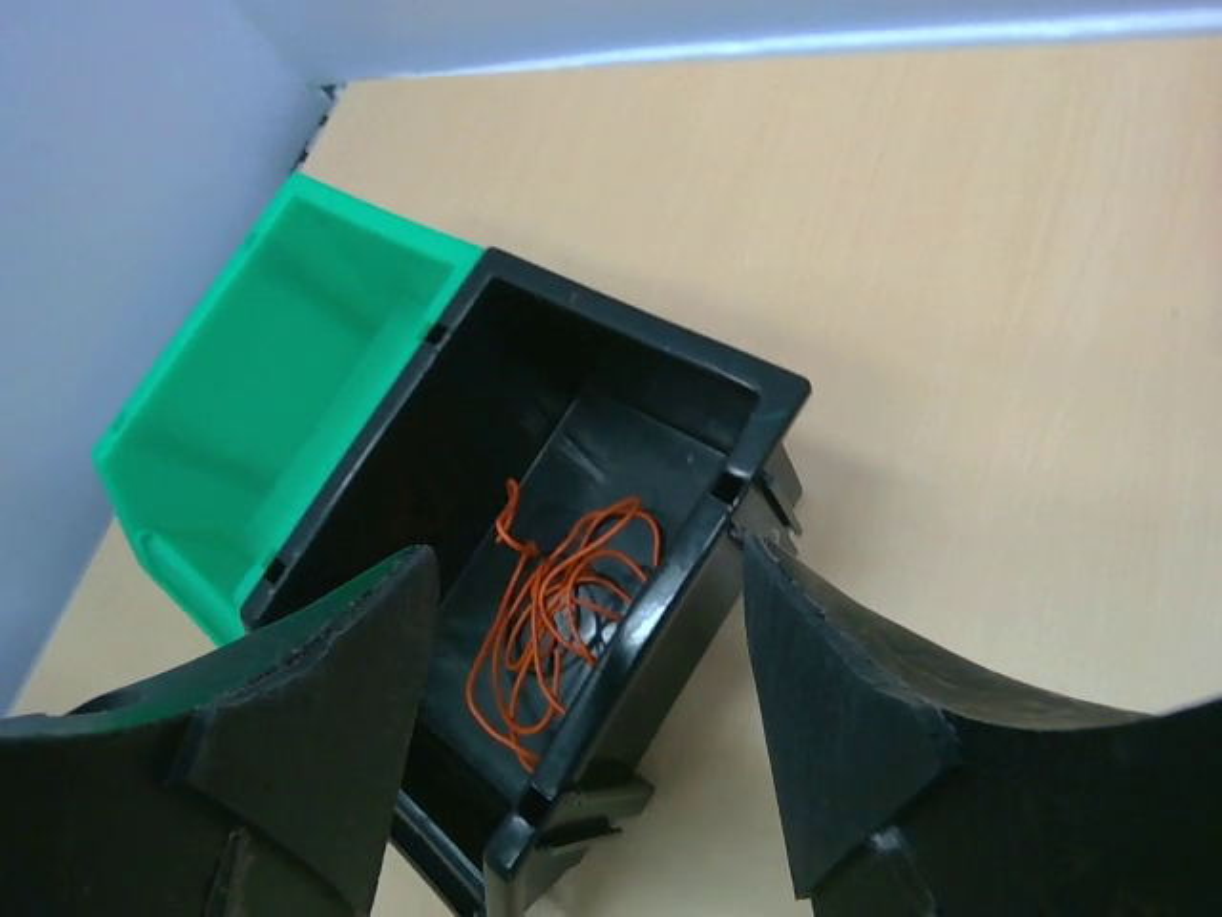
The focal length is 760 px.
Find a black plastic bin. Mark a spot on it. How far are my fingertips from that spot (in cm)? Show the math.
Where the fingertips would meet: pixel (588, 561), depth ≈ 14.9 cm
Black plastic bin: pixel (541, 383), depth ≈ 28.1 cm
Ahead = object depth - fingertip depth = 28.1 - 14.9 = 13.2 cm
Right of the fingertips ≈ -2.2 cm
Down from the fingertips ≈ -4.9 cm
Distance = √(ahead² + right² + down²) = √(13.2² + (-2.2)² + (-4.9)²) = 14.3 cm
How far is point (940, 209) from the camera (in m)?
0.277
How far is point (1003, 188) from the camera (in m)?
0.271
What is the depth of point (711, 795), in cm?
23.4
